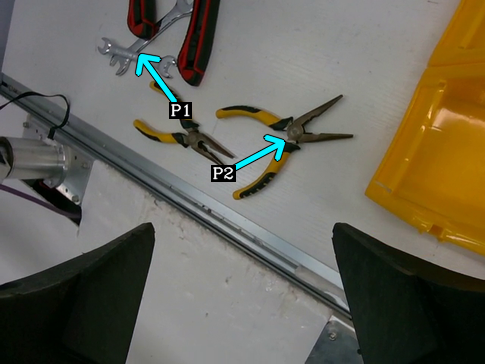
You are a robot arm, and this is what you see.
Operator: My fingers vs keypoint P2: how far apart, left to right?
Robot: About 1.7 inches right.
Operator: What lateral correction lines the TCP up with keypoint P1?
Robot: Something like 5.7 inches left.
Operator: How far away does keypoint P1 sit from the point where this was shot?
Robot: Estimated at 16.5 inches.
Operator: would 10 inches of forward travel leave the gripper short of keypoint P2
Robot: no
